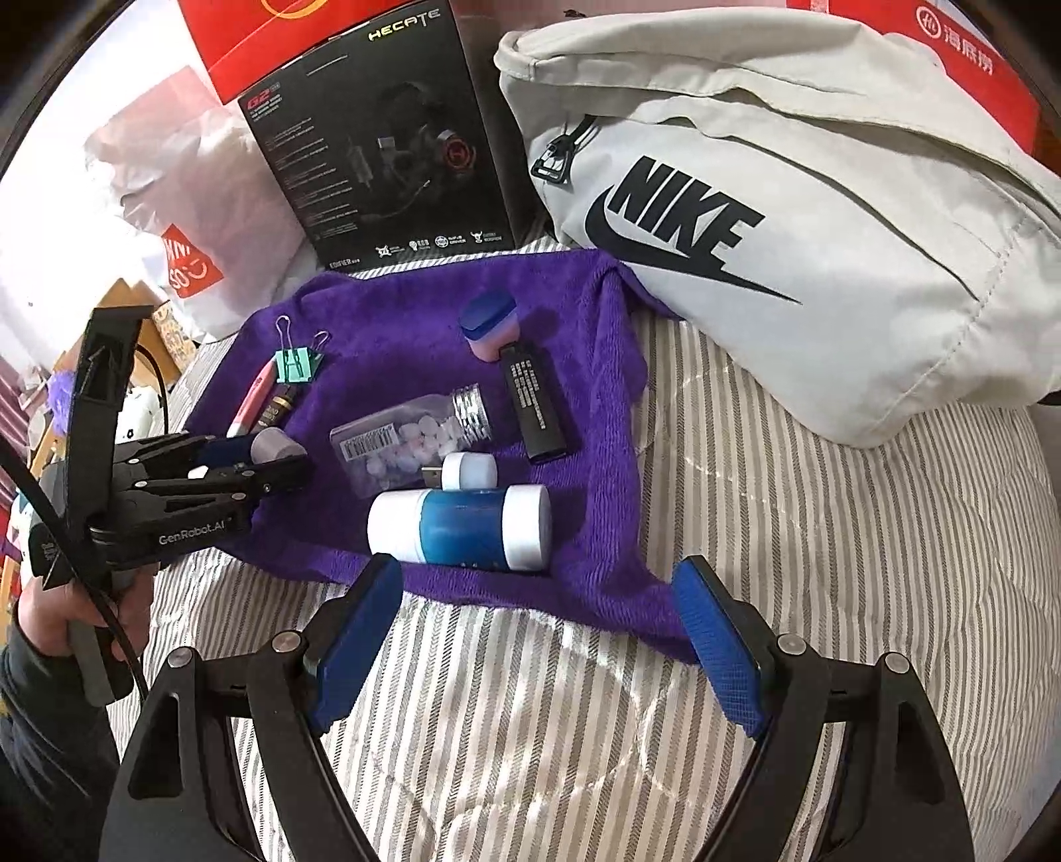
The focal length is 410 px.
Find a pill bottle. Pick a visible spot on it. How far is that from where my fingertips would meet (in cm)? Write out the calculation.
Where the fingertips would meet: pixel (543, 564), depth ≈ 12.9 cm
Pill bottle: pixel (411, 440), depth ≈ 19.0 cm
Forward = object depth − fingertip depth = 19.0 − 12.9 = 6.1 cm
Right of the fingertips ≈ -6.3 cm
Down from the fingertips ≈ -4.2 cm
Distance = √(forward² + right² + down²) = √(6.1² + (-6.3)² + (-4.2)²) = 9.7 cm
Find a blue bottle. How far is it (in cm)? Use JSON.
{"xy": [463, 524], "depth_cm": 15.7}
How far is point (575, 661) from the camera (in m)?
0.156
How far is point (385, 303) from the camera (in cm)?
27.8
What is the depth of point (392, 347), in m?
0.274
